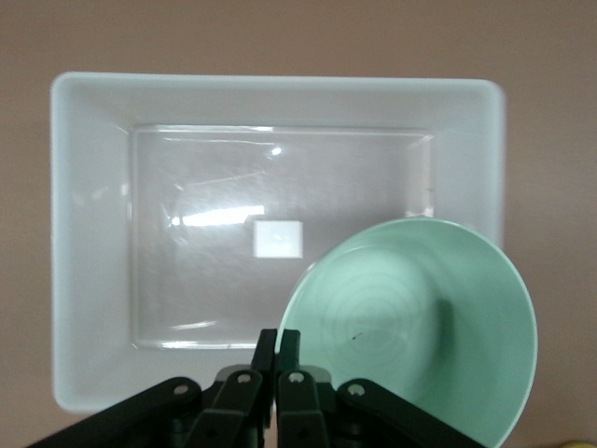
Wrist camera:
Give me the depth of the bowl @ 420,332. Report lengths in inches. around 7.8 inches
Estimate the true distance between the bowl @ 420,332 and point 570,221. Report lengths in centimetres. around 27.9 centimetres
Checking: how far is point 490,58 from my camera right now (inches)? around 14.2 inches
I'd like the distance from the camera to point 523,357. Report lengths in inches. around 6.1 inches
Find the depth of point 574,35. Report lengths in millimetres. around 365 millimetres
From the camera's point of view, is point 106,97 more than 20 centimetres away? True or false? true
